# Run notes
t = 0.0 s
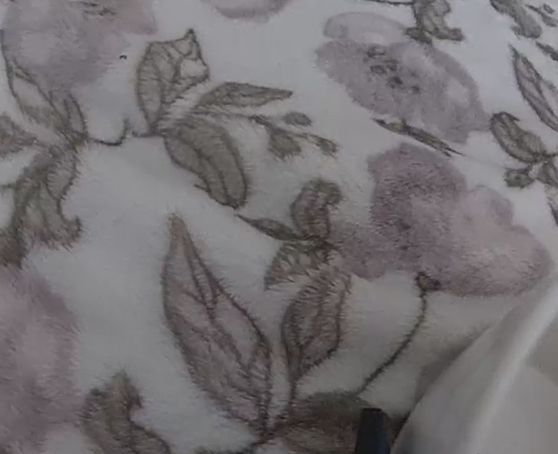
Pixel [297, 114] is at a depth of 17.5 cm.
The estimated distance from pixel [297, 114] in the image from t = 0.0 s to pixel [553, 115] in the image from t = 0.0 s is 12.5 cm.
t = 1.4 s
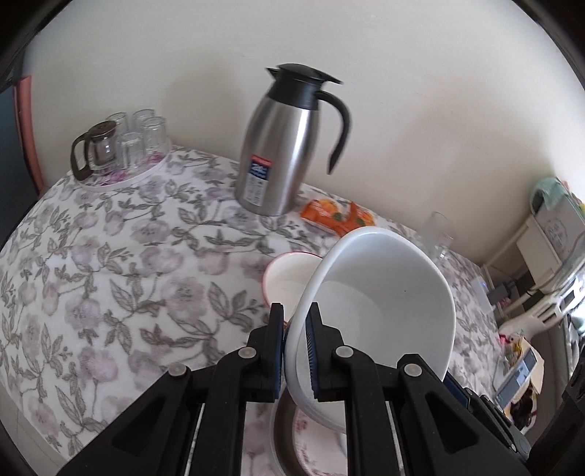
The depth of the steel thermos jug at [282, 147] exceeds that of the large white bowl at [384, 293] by 17.3 cm.
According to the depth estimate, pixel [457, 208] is 50.6 cm from the camera.
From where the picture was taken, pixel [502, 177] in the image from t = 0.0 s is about 18.2 cm away.
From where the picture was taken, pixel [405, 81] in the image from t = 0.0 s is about 19.5 cm away.
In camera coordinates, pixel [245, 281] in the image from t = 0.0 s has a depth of 14.6 cm.
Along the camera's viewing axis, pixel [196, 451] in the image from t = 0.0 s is 12.4 cm out.
